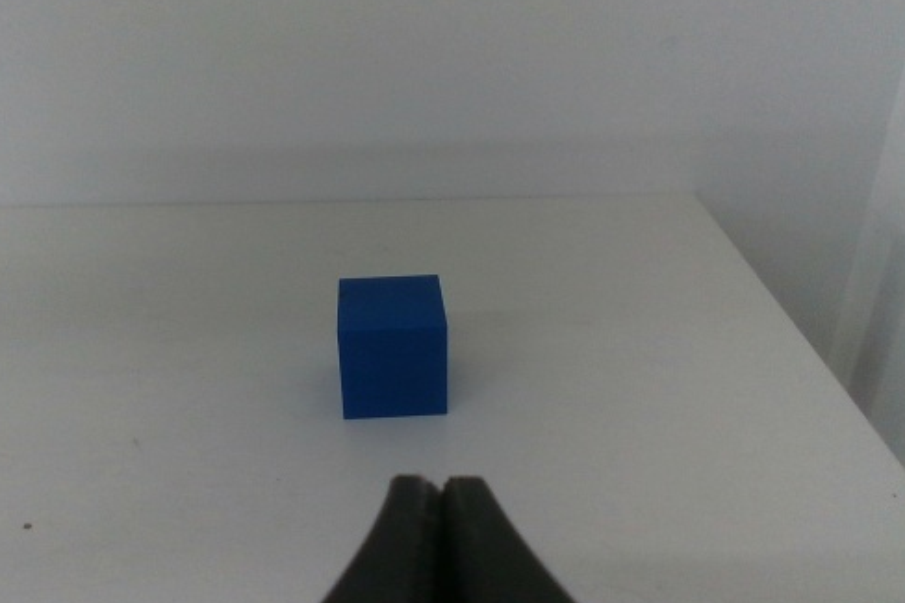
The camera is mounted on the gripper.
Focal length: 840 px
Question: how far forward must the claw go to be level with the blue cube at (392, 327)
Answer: 25.2 centimeters

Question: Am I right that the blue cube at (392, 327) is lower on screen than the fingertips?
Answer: Nope

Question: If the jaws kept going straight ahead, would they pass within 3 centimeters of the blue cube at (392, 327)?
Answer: Nope

